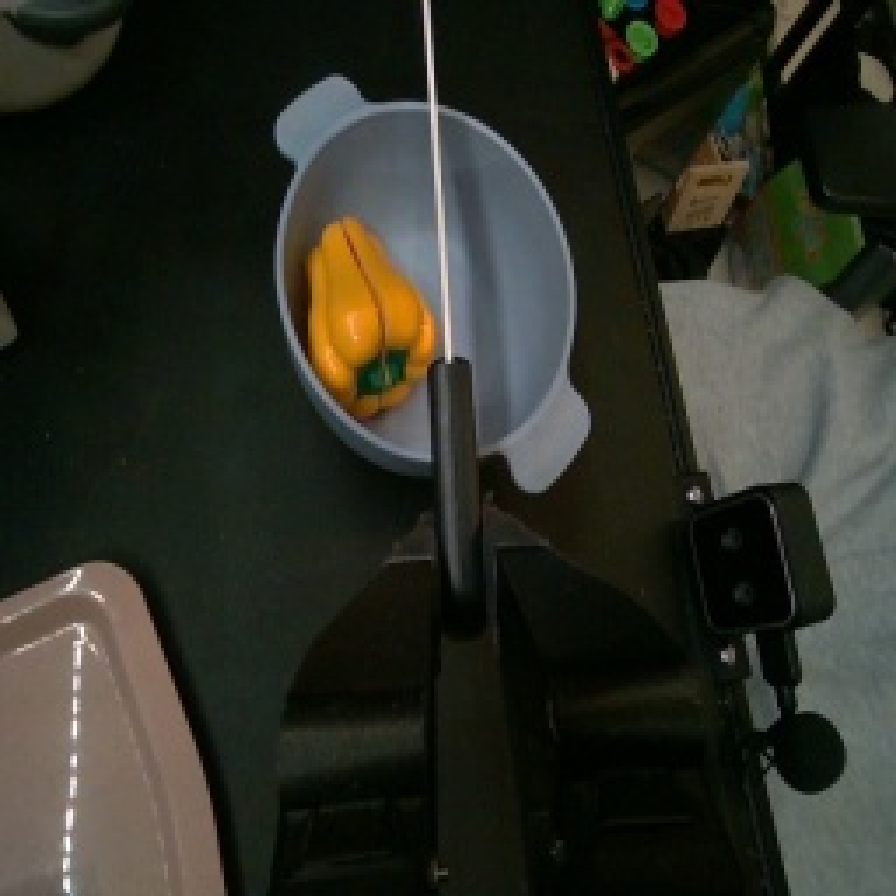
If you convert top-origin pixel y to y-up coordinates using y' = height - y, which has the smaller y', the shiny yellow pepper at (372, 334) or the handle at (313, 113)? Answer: the shiny yellow pepper
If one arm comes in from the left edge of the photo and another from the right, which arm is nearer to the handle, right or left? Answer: left
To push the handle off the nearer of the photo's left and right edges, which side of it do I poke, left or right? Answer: right
